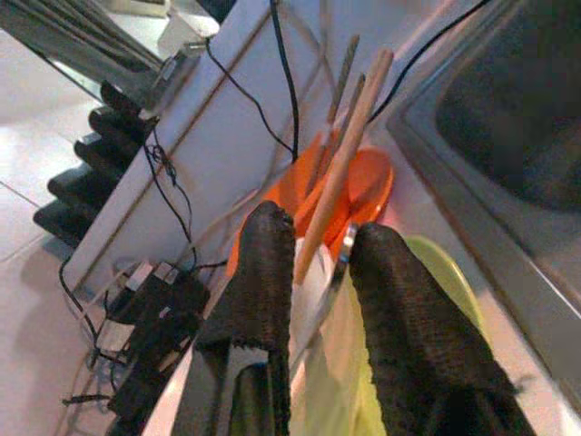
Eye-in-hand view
From this vantage point, how far off is the point at (116, 163)? Tell me briefly.
The depth of the point at (116, 163) is 617 mm.
From this vantage point, how far off is the point at (445, 211)? Tell me briefly.
The depth of the point at (445, 211) is 233 mm.
From this vantage point, how far off is the point at (62, 405)? Tell me briefly.
The depth of the point at (62, 405) is 563 mm.
